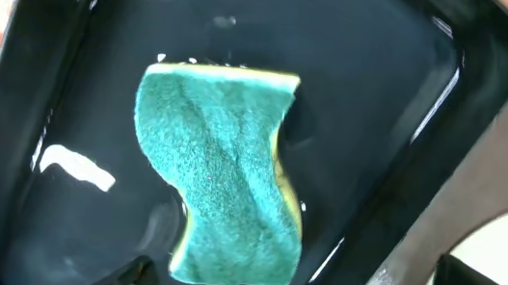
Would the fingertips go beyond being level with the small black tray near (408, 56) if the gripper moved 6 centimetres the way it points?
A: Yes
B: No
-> B
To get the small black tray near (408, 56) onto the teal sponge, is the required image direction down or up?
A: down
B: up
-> A
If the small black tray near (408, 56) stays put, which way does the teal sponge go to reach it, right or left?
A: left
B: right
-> B
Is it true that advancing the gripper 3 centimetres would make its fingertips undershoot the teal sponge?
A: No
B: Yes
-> B
